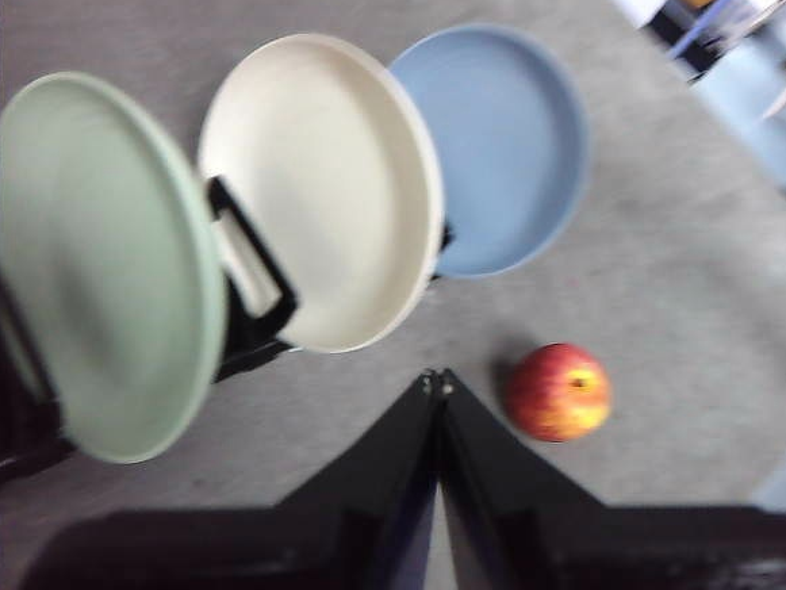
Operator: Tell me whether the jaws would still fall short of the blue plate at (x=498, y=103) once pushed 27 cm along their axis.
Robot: yes
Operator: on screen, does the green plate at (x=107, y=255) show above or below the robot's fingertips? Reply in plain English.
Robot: In the picture, the green plate at (x=107, y=255) is above the robot's fingertips.
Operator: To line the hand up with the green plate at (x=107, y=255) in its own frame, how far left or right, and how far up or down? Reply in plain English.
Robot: Aligning the claw with the green plate at (x=107, y=255) in the tool frame takes 17.7 cm left and 3.9 cm down.
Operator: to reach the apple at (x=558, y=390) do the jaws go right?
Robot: yes
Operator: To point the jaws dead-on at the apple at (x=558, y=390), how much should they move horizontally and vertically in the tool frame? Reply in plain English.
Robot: To center the apple at (x=558, y=390) on the tool axis, the gripper moves 9.1 cm right and 17.8 cm down.
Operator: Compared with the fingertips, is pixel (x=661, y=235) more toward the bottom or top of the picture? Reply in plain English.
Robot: Pixel (x=661, y=235) is closer to the top edge than the fingertips.
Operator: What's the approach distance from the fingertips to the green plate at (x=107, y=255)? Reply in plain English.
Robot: Measured along the approach axis, the fingertips are short of the green plate at (x=107, y=255) by 19.8 cm.
